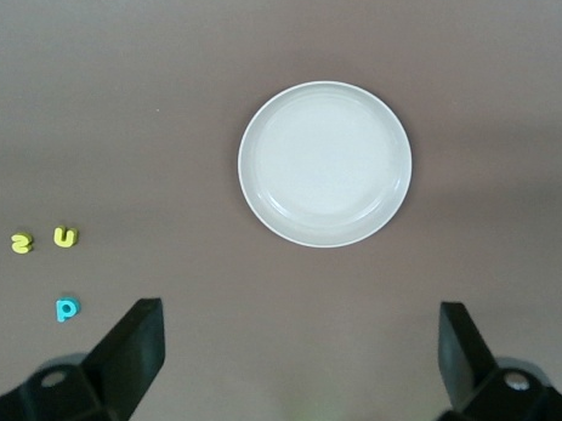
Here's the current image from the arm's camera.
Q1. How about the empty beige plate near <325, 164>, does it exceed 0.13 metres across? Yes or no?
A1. yes

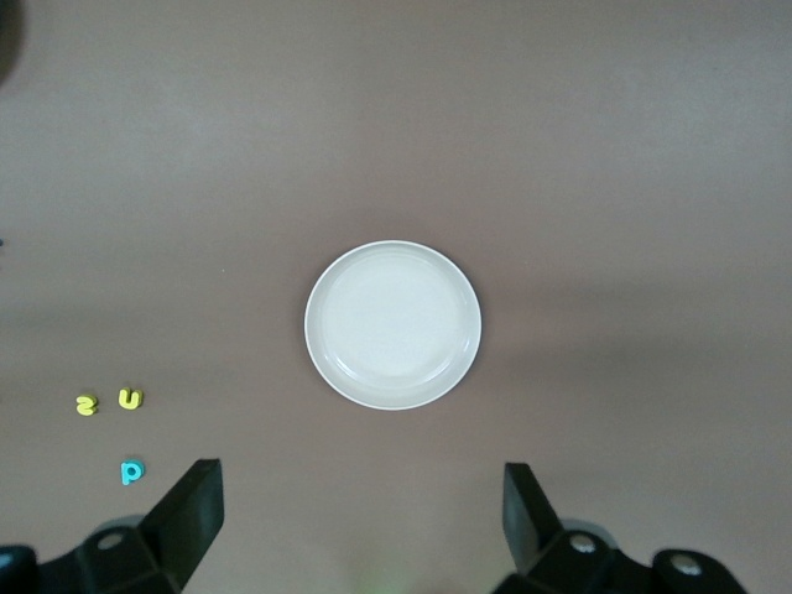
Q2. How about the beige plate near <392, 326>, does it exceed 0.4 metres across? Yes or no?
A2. no

